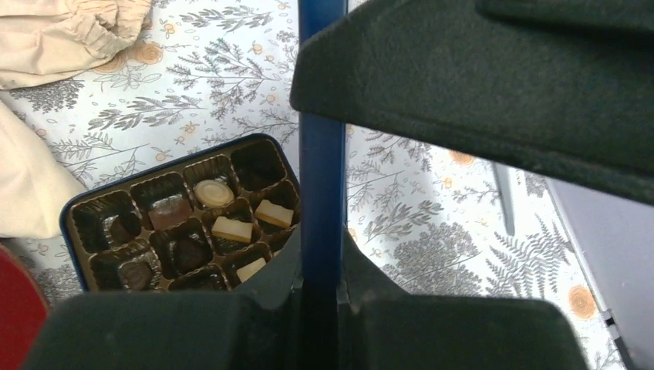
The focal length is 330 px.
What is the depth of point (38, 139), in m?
0.280
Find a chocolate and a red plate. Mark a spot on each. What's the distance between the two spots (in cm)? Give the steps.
Chocolate: pixel (135, 273), depth ≈ 27.5 cm
Red plate: pixel (23, 304), depth ≈ 26.6 cm
Offset across the image ≈ 8.9 cm
Depth offset = 27.5 - 26.6 = 0.9 cm
Total distance = √(offset across the image² + depth offset²) = √(8.9² + 0.9²) = 8.9 cm
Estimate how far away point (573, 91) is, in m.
0.047
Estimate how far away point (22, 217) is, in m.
0.258
